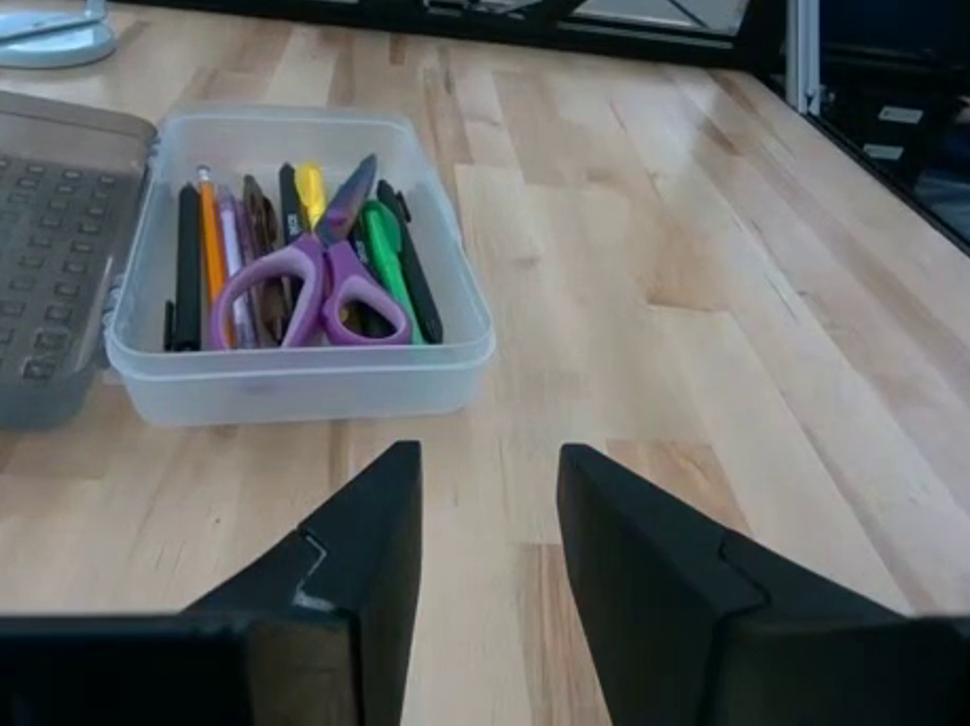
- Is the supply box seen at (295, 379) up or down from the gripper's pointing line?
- down
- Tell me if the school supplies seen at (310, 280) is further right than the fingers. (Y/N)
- N
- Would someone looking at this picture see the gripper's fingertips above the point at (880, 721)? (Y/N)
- Y
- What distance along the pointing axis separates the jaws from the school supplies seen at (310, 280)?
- 17.8 centimetres
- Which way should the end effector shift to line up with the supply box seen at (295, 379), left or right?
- left
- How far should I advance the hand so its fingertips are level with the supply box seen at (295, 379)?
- 11.7 centimetres
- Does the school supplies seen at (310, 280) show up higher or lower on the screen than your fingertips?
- higher
